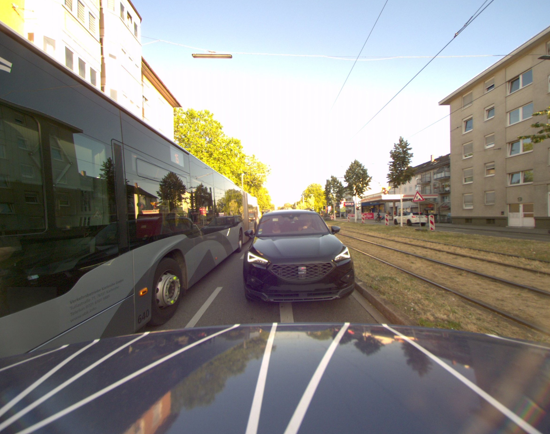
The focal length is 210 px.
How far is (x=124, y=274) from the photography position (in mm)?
2288

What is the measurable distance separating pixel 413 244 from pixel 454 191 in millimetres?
19759

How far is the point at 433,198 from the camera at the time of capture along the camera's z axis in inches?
1898

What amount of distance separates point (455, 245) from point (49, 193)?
43.2 feet

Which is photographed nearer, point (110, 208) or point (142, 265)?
point (110, 208)

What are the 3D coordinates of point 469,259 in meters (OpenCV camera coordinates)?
(6.45, 1.41, 7.07)

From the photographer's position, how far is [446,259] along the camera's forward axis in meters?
7.19

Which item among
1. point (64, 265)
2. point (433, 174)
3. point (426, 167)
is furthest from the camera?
point (426, 167)

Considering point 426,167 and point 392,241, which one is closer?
point 392,241

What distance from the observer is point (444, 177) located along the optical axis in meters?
43.2

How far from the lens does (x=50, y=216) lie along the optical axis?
1.67 metres

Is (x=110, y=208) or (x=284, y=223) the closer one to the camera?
(x=110, y=208)

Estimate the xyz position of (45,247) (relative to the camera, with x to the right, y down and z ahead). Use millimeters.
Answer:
(-1860, 247, 1734)

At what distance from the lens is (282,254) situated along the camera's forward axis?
11.6ft

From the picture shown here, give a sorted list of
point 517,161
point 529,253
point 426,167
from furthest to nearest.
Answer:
1. point 426,167
2. point 517,161
3. point 529,253

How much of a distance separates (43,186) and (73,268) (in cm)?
66

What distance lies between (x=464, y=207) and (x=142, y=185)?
29.8 m

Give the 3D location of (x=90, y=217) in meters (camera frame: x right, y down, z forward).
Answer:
(-1.61, 0.01, 1.86)

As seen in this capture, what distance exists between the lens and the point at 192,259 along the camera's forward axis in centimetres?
407

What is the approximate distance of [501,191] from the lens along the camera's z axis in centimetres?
1925

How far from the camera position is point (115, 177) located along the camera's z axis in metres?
2.23

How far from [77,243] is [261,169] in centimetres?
4987

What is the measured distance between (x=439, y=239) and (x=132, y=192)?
569 inches
